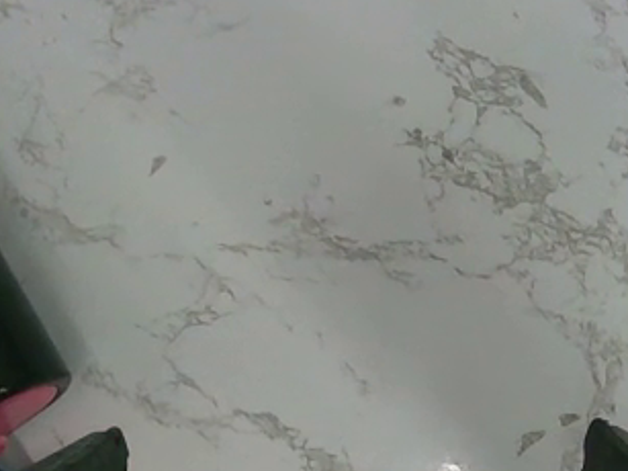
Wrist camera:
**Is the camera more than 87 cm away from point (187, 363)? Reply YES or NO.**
NO

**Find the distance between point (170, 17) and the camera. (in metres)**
0.426 m

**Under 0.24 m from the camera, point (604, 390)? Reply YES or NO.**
NO

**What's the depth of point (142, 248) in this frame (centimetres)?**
41.5 cm

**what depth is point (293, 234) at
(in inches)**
15.6 in

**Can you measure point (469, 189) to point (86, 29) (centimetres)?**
21.5 cm

